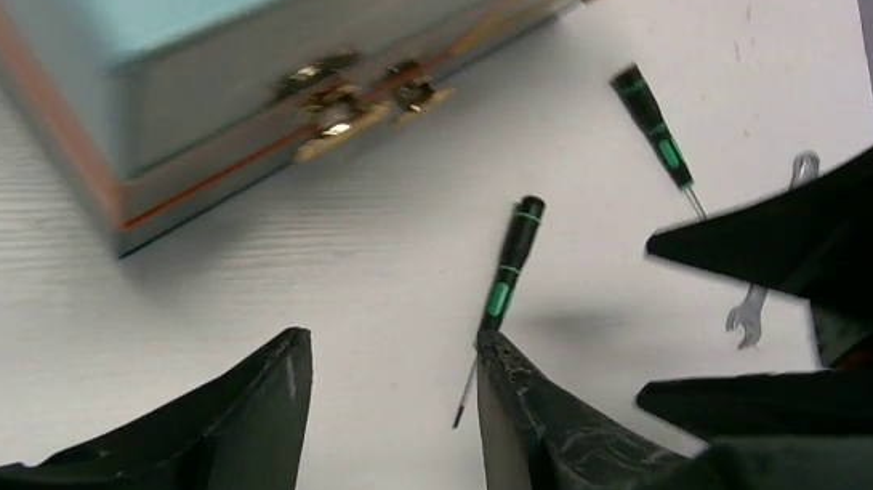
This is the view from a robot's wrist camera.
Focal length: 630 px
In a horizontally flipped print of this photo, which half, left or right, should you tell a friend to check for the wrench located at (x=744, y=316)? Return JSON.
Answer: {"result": "left"}
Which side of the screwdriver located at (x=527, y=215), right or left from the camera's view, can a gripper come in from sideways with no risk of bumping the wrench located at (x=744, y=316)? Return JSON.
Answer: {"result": "left"}
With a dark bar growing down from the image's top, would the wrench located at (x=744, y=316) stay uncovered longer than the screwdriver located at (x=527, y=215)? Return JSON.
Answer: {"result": "yes"}
